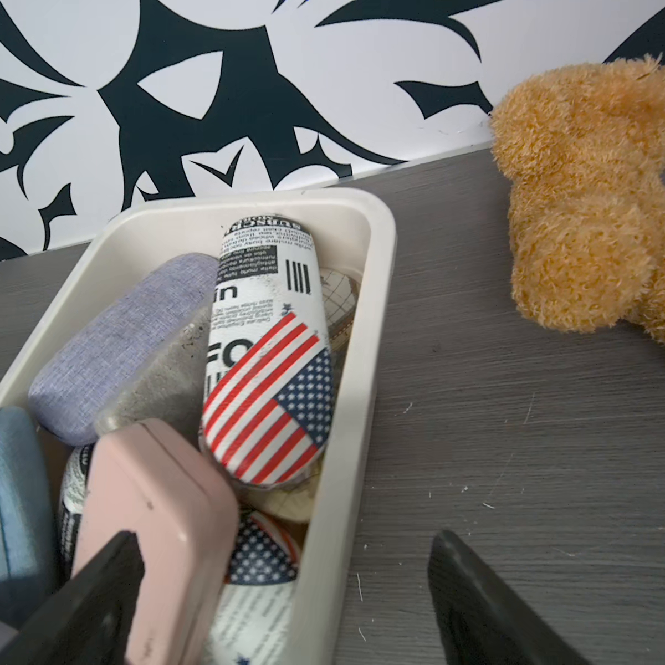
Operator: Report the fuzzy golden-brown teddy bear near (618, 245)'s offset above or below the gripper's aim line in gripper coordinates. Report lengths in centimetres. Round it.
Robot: 4 up
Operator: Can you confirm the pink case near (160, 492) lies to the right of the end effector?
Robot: No.
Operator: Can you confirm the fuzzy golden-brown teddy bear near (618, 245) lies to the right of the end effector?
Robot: Yes.
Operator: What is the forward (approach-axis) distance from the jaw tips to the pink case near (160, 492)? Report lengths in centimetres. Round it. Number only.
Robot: 4
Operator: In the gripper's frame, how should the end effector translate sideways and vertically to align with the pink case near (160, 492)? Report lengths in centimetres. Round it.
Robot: 5 left / 3 down
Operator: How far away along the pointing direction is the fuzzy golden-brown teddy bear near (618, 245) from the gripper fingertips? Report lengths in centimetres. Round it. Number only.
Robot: 12
